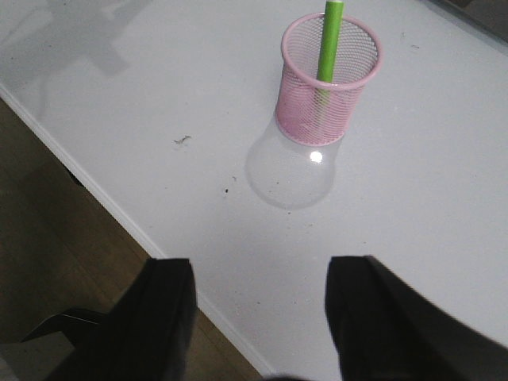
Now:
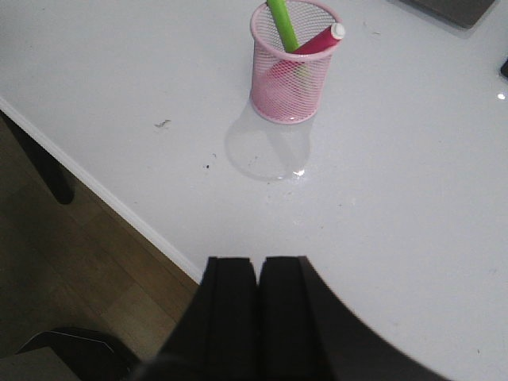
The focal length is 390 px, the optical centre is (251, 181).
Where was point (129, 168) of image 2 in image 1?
[145, 188]
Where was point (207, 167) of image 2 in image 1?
[226, 191]
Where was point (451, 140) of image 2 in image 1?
[488, 174]
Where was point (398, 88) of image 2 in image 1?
[434, 111]
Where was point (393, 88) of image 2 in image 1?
[429, 111]
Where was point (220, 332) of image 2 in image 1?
on the gripper
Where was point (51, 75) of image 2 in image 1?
[69, 79]
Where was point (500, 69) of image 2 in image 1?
out of view
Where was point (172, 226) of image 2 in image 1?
[187, 255]
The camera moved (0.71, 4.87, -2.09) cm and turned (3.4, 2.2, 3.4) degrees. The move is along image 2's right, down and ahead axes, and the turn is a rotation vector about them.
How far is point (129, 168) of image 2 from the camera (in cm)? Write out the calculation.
Same point in image 1: (145, 188)
Lens distortion: small
Without the rotation = (145, 188) rotated by (-3.4, -2.2, -3.4) degrees = (130, 218)
Parallax in y = 218 - 168 = 50 px
Pixels from centre = 218 - 181 = 37 px
Depth = (focal length * move down - pixels from centre * move ahead) / parallax = (390 * 4.87 - 37 * (-2.09)) / 50 = (1899.3 - (-77.33)) / 50 = 1976.63 / 50 = 39.5 cm
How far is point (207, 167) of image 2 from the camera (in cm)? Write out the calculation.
Same point in image 1: (226, 191)
Lens distortion: small
Without the rotation = (226, 191) rotated by (-3.4, -2.2, -3.4) degrees = (212, 216)
Parallax in y = 216 - 167 = 49 px
Pixels from centre = 216 - 181 = 35 px
Depth = (focal length * move down - pixels from centre * move ahead) / parallax = (390 * 4.87 - 35 * (-2.09)) / 49 = (1899.3 - (-73.15)) / 49 = 1972.45 / 49 = 40.3 cm
